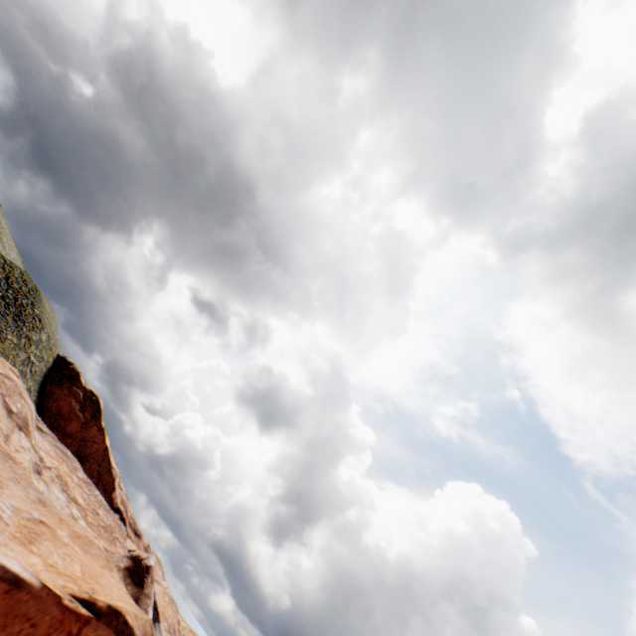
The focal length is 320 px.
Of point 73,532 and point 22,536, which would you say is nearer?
point 22,536

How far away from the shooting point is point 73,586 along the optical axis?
9.55 metres

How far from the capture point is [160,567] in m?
55.8

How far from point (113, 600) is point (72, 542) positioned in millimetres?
3611

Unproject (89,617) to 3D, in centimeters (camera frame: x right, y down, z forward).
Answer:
(-659, 866, 919)

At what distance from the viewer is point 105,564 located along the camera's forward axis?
13680mm

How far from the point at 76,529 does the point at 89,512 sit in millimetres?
21139

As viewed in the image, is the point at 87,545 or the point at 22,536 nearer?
the point at 22,536

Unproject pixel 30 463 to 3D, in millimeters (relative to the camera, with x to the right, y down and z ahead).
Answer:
(-14857, 7518, 16422)

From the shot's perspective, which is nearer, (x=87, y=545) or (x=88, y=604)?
(x=88, y=604)

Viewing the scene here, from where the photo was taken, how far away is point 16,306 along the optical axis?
4238 centimetres

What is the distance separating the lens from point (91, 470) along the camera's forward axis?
4650 cm

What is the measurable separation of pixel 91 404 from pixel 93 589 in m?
48.7

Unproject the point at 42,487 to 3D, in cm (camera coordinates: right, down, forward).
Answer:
(-1425, 876, 1644)

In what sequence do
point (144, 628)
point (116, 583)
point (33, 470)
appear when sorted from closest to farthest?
point (144, 628) → point (116, 583) → point (33, 470)

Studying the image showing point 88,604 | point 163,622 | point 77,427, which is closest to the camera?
point 88,604

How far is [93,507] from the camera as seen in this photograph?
30.9 m

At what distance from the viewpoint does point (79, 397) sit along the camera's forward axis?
49094 millimetres

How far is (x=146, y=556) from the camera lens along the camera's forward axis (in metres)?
25.3

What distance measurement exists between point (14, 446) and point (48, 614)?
11.7 meters

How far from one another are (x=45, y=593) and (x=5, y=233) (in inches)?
3458

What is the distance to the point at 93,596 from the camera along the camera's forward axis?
9734 mm

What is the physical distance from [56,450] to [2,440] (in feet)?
70.5
